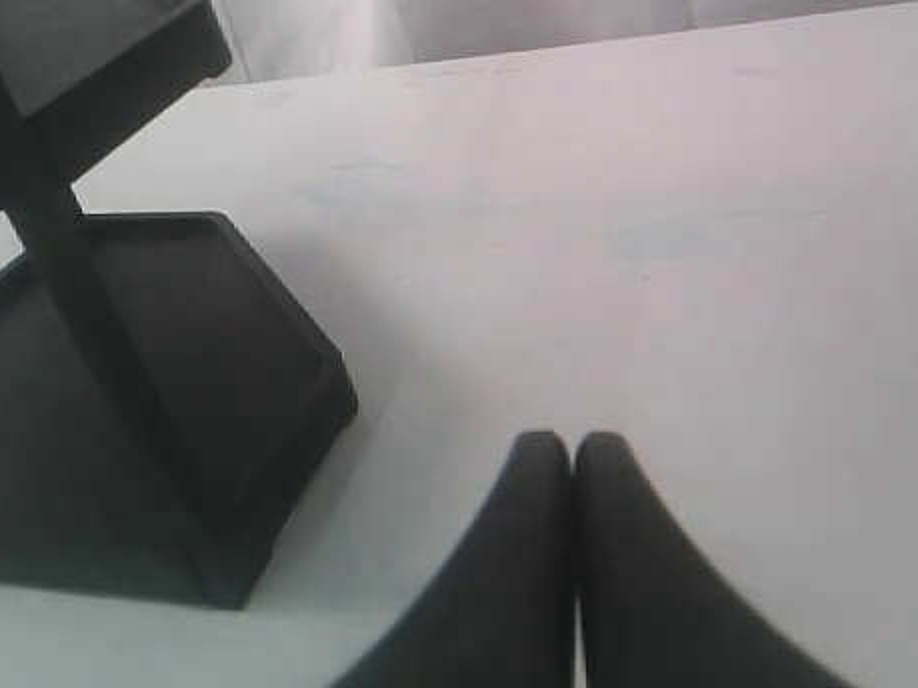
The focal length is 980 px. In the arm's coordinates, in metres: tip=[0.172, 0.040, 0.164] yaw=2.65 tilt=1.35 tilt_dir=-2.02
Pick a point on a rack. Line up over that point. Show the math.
Rack: pixel (97, 351)
Spot straight below the gripper: below the picture
Offset right in the picture ≈ -0.125 m
Offset up in the picture ≈ 0.116 m
Picture right, in the arm's axes = (cos(yaw), sin(yaw)) = (cos(2.65), sin(2.65)) = (-0.882, 0.472)
Picture up, in the arm's axes = (-sin(yaw), cos(yaw)) = (-0.472, -0.882)
Move = offset right * picture right + offset up * picture up = -0.125 * (-0.882, 0.472) + 0.116 * (-0.472, -0.882) = (0.055, -0.161) m
New position = tip + move = (0.172, 0.040) + (0.055, -0.161) = (0.227, -0.121) m
Length of the move = sqrt(0.055^2 + (-0.161)^2) = 0.170 m
Lined up already (within 0.02 m)? 0.170 >= 0.02, so no
